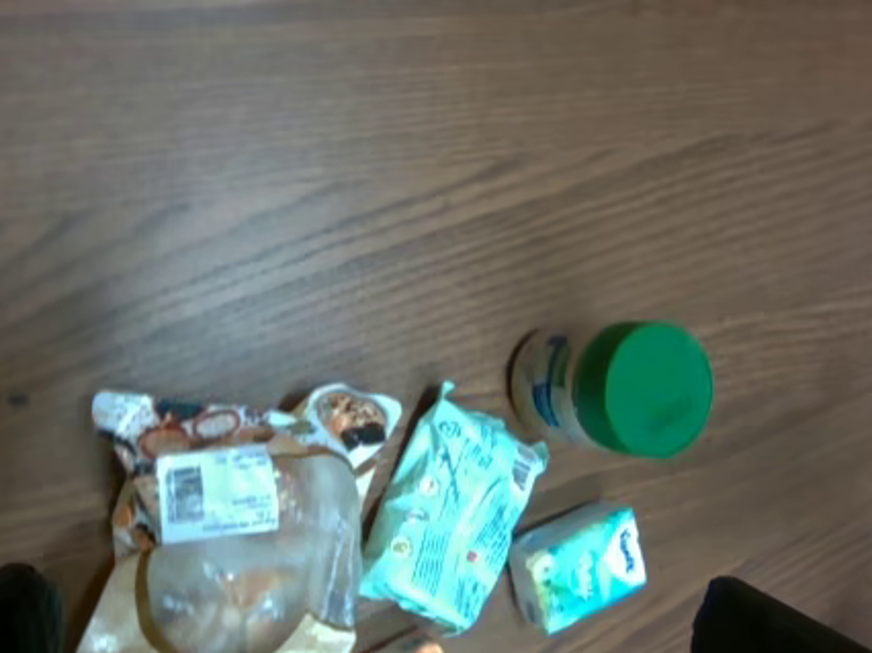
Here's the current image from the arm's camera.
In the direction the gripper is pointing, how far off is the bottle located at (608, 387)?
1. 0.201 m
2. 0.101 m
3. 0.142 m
1
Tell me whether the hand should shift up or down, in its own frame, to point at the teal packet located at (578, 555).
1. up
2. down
2
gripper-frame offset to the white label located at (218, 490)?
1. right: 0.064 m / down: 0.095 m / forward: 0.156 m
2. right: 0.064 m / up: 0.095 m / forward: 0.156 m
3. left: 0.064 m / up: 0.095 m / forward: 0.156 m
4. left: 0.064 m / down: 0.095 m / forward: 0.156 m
4
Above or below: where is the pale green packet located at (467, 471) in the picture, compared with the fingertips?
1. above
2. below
1
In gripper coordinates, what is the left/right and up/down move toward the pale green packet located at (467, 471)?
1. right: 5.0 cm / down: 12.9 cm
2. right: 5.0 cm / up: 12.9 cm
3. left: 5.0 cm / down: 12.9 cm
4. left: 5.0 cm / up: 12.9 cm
1
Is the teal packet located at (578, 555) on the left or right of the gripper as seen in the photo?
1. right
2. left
1
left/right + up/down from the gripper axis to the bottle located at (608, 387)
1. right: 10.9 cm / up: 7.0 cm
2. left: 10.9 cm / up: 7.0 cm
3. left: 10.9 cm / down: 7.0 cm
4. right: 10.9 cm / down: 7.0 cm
4
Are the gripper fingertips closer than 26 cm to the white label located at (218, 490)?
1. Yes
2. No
1
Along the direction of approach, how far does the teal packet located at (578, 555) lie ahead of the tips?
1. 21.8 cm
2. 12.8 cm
1
